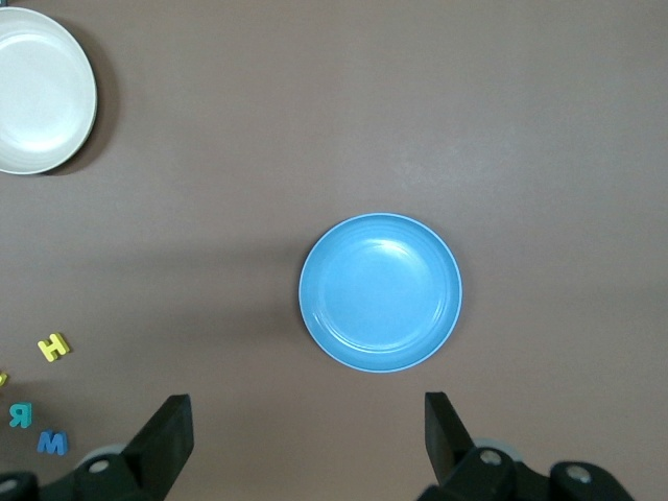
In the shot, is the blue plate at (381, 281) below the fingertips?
No.
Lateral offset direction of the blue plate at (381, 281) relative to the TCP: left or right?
Right.
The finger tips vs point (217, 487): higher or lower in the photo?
Higher.
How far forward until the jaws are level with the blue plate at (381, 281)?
34.2 centimetres.
